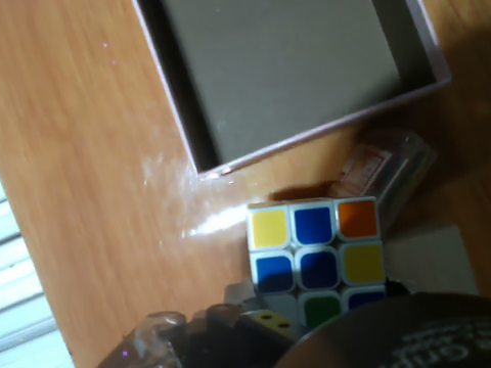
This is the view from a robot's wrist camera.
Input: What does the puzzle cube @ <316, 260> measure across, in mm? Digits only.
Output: 15
